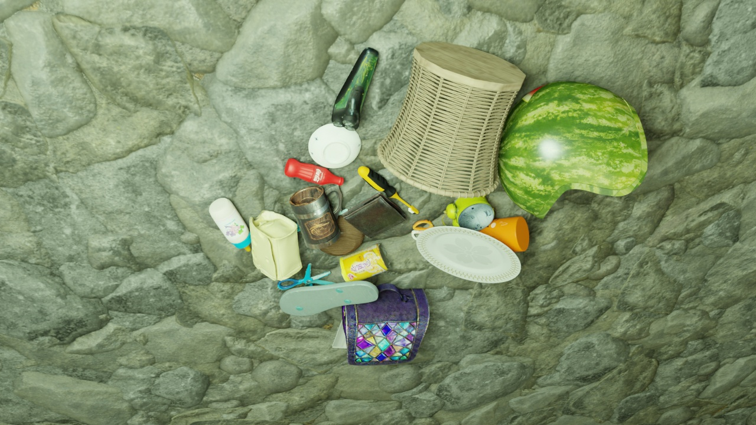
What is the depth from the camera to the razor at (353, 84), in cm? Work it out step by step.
Edges: (369, 47), (346, 128)
True size across the view: about 14.9 cm
Size in the image = sqrt((369 - 346)^2 + (128 - 47)^2) = 84 px
Focal length: about 540 px
Distance = focal length * true size / size in the image = 540 * 14.9 / 84 = 95.8 cm
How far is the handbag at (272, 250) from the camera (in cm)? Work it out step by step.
Edges: (273, 211), (273, 280)
True size across the view: about 14.6 cm
Size in the image = 280 - 211 = 69 px
Distance = focal length * true size / size in the image = 540 * 14.6 / 69 = 114.3 cm
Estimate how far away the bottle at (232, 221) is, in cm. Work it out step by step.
Edges: (215, 199), (250, 251)
True size across the view: about 13.1 cm
Size in the image = sqrt((250 - 215)^2 + (251 - 199)^2) = 63 px
Distance = focal length * true size / size in the image = 540 * 13.1 / 63 = 112.3 cm
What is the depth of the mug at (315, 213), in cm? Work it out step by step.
Edges: (315, 185), (315, 249)
True size across the view: about 13.2 cm
Size in the image = 249 - 185 = 64 px
Distance = focal length * true size / size in the image = 540 * 13.2 / 64 = 111.4 cm
